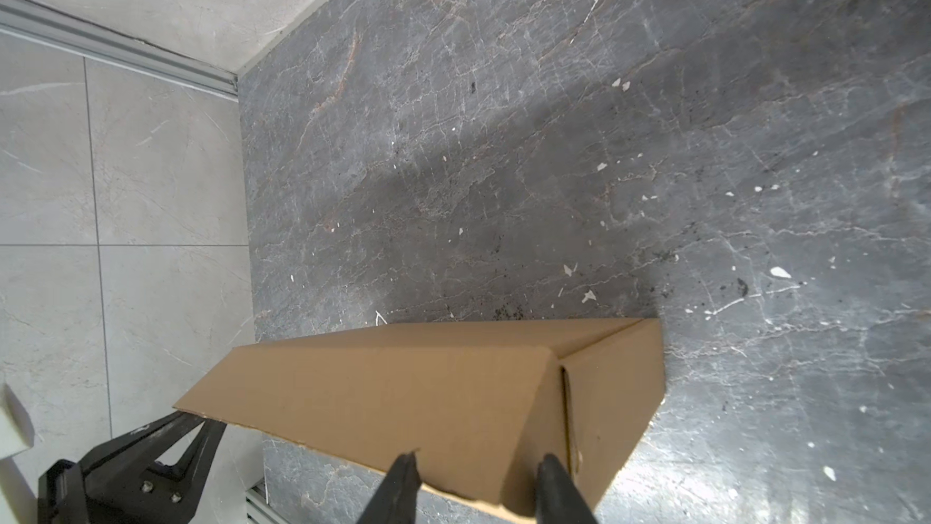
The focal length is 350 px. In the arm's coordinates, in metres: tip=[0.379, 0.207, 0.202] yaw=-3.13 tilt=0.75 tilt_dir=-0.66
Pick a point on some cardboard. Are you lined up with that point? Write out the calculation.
Cardboard: at (485, 395)
Spot straight below the gripper: (481, 470)
Gap right in the picture ≈ -0.010 m
Gap up in the picture ≈ 0.013 m
Picture right, in the arm's axes = (cos(yaw), sin(yaw)) = (cos(-3.13), sin(-3.13)) = (-1.000, -0.012)
Picture up, in the arm's axes = (-sin(yaw), cos(yaw)) = (0.012, -1.000)
Move = gap right × picture right + gap up × picture up = -0.010 × (-1.000, -0.012) + 0.013 × (0.012, -1.000) = (0.010, -0.013) m
New position = tip + move = (0.379, 0.207) + (0.010, -0.013) = (0.389, 0.194) m
Distance to move = √(0.010² + (-0.013)²) = 0.016 m
Lined up (within 0.02 m)? 0.016 < 0.02, so yes
